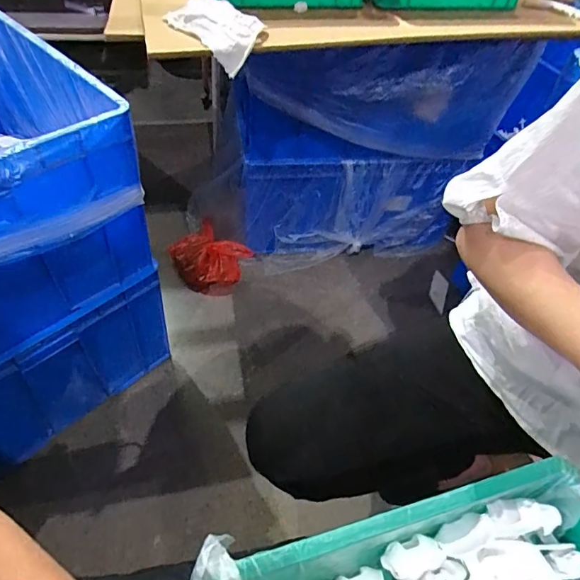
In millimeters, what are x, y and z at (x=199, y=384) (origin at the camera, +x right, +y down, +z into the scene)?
(-240, 246, 1181)

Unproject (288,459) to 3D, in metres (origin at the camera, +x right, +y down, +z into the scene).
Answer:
(-0.003, 0.209, 0.566)

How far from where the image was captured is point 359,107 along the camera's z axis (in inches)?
39.95

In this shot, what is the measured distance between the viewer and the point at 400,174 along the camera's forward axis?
1253mm

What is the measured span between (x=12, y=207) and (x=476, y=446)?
675 mm

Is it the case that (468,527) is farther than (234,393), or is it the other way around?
(234,393)

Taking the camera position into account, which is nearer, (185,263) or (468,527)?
(468,527)

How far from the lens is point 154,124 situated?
187.9 cm

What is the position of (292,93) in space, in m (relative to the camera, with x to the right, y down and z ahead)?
(0.004, -0.452, 1.011)

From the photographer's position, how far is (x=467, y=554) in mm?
420

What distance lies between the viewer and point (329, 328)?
1.337 m

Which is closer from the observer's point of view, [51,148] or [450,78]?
[51,148]

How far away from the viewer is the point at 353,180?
4.122ft

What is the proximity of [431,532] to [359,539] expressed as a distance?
0.094 meters

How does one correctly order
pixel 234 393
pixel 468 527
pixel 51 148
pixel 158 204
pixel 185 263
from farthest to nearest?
pixel 158 204, pixel 185 263, pixel 234 393, pixel 51 148, pixel 468 527

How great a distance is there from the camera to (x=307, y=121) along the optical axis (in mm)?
1090

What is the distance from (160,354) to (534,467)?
0.941m

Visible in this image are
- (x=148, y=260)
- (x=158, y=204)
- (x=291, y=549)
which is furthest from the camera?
(x=158, y=204)

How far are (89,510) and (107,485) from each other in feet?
0.185

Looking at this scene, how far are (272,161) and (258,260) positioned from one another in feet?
1.161

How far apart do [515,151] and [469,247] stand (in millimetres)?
107

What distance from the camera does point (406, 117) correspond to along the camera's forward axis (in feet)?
3.526

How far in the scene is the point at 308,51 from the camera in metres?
0.853
